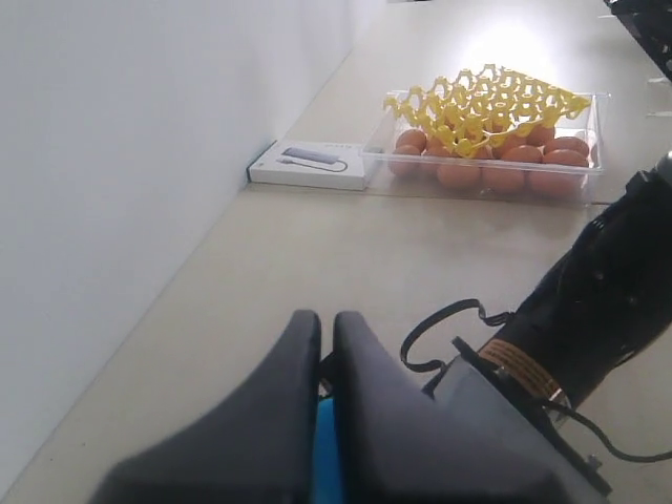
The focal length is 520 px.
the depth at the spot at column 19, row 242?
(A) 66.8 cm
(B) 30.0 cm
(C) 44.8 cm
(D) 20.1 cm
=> C
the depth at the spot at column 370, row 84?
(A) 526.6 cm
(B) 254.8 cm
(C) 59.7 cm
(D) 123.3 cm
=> D
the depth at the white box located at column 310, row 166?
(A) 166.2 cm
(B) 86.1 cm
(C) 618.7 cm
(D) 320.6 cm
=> B
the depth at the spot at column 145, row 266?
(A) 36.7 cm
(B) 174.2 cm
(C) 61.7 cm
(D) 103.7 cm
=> C
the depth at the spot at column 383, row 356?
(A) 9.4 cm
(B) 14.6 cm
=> A
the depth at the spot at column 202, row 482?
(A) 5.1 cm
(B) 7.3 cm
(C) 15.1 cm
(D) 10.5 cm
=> A
